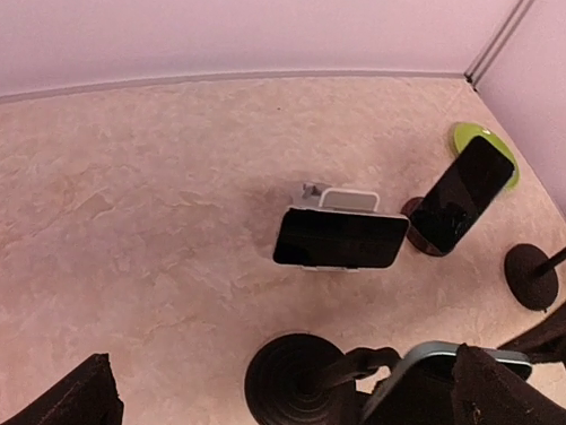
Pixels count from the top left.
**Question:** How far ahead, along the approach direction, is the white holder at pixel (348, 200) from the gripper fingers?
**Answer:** I'd say 29.1 cm.

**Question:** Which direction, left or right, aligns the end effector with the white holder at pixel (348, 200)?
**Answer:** From what I can see, right.

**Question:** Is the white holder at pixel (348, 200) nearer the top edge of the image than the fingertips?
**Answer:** Yes.

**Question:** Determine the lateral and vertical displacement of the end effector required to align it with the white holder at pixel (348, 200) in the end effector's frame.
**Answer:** It's 7.0 cm right and 10.9 cm down.

